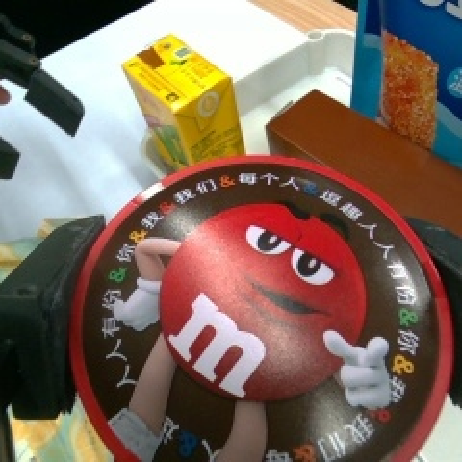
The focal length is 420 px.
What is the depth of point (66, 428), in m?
0.249
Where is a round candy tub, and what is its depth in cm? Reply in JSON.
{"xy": [262, 318], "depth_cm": 7.3}
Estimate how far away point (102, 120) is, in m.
0.408
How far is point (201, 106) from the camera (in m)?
0.235
